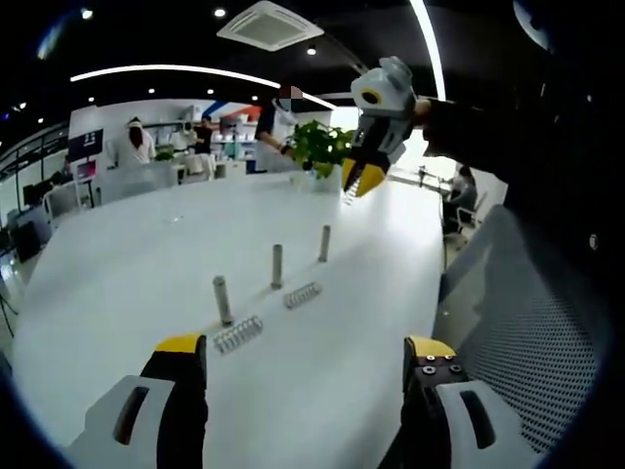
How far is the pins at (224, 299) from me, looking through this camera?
Roughly 18.1 centimeters
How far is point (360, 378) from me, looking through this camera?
Roughly 14.8 centimeters
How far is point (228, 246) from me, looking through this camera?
Roughly 35.8 centimeters
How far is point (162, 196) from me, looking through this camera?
Roughly 73.1 centimeters
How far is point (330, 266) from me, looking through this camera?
Roughly 32.5 centimeters
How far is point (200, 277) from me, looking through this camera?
Roughly 26.3 centimeters
